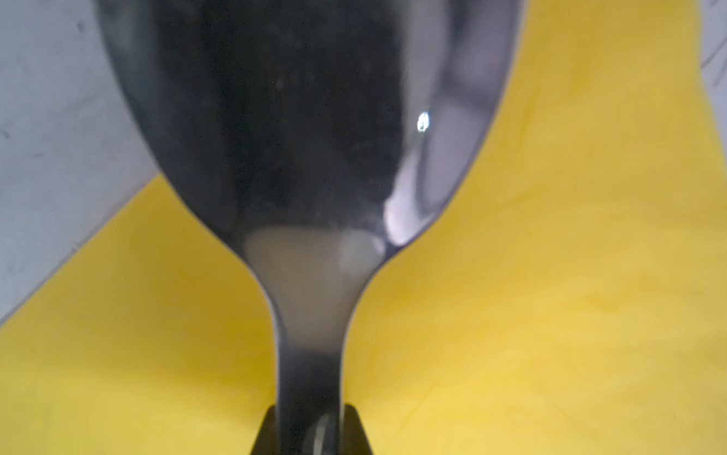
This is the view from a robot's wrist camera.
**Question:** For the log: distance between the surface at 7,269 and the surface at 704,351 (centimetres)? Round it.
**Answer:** about 19 centimetres

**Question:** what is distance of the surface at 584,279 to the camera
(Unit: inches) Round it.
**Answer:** about 4 inches

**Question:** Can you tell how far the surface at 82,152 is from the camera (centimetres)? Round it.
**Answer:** about 7 centimetres

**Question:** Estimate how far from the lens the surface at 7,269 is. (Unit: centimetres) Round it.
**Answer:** about 8 centimetres

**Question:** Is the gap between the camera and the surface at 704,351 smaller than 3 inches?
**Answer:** no

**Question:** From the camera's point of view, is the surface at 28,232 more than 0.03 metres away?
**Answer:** yes

